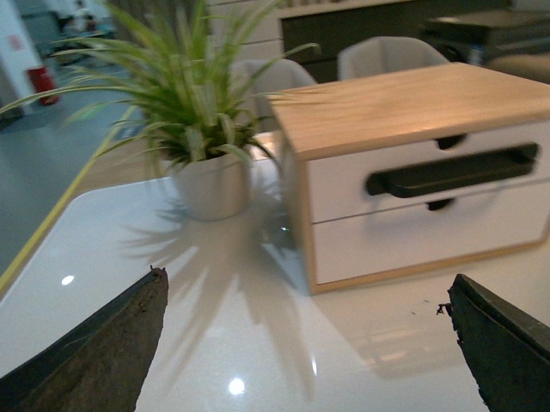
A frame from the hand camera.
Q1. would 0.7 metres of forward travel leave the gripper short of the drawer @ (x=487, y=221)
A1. No.

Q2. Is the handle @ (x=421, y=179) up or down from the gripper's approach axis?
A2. In the gripper's own frame, the vertical direction toward the handle @ (x=421, y=179) is down.

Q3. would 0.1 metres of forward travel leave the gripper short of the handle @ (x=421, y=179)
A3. Yes.

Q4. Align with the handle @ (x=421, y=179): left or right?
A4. My answer: right.

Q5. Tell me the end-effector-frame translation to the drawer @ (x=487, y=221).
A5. Using the gripper's own axes, the move from the fingertips to the drawer @ (x=487, y=221) is 0.268 metres right, 0.163 metres down and 0.298 metres forward.

